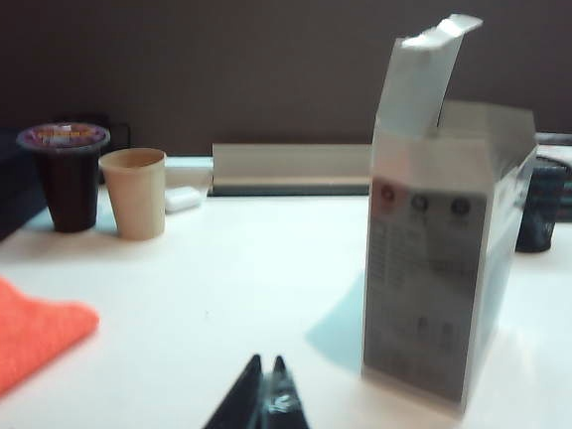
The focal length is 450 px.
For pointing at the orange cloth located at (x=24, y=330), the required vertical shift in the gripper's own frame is down.
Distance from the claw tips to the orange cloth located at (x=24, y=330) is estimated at 37 centimeters.
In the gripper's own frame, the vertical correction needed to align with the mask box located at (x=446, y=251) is 9 centimeters down.
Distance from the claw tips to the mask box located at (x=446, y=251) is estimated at 20 centimeters.
